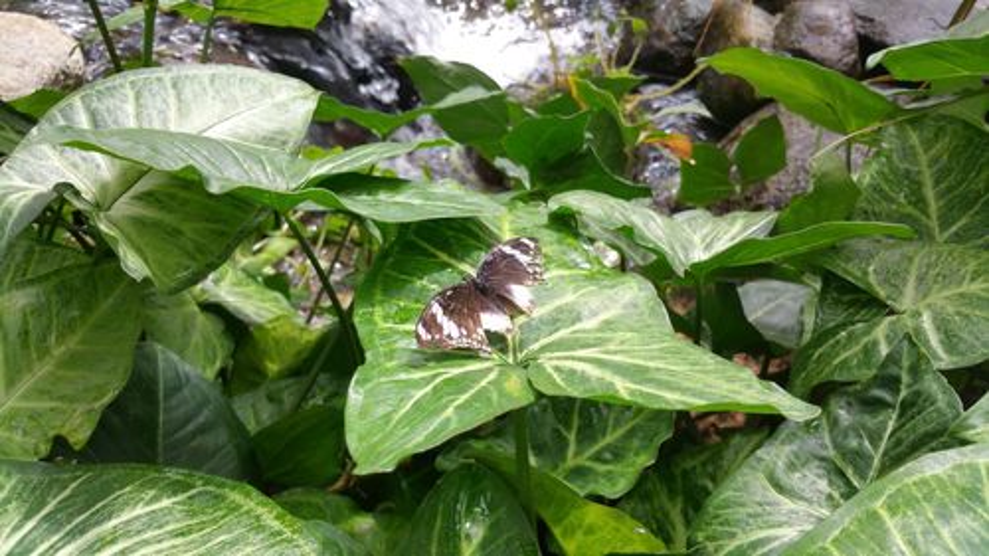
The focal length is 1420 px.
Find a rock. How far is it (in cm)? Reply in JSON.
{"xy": [796, 161], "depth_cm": 168.3}
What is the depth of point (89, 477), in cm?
49.4
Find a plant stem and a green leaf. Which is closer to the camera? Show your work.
Plant stem: at (327, 287), depth ≈ 64.0 cm
Green leaf: at (544, 341), depth ≈ 53.5 cm
Comparison: 53.5 < 64.0
Closer: green leaf
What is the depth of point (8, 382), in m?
0.545
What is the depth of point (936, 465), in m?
0.461
